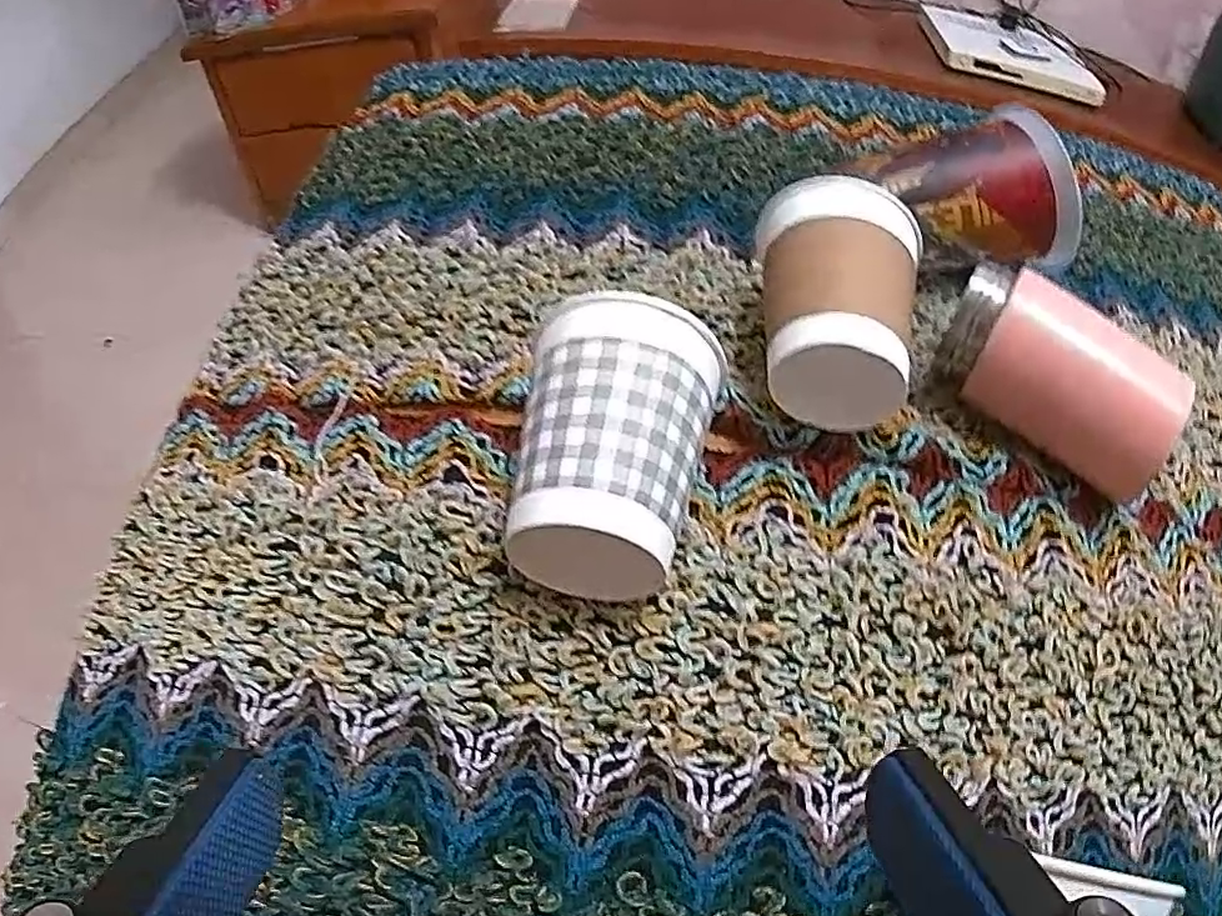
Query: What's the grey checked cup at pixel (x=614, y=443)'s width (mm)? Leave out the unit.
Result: 57
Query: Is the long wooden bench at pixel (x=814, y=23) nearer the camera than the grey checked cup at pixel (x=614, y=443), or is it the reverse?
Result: grey checked cup
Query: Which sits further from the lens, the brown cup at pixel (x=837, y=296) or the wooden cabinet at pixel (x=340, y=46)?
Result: wooden cabinet
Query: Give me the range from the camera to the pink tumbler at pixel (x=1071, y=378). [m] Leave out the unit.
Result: 0.240
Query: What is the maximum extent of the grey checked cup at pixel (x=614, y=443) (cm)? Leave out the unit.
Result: 10.3
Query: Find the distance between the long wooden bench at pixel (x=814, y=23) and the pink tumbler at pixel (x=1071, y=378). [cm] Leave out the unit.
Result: 126.2
